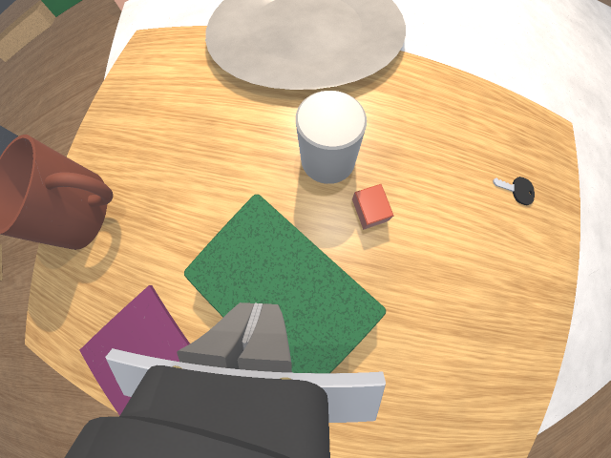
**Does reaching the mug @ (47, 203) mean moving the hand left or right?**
left

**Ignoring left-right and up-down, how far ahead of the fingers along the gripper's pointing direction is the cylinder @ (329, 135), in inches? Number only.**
2.1

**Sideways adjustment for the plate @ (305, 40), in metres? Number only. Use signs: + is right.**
+0.017

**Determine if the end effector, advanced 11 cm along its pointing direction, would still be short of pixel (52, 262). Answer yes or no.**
No

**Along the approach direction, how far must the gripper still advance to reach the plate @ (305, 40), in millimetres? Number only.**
171

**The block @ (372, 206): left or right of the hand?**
right

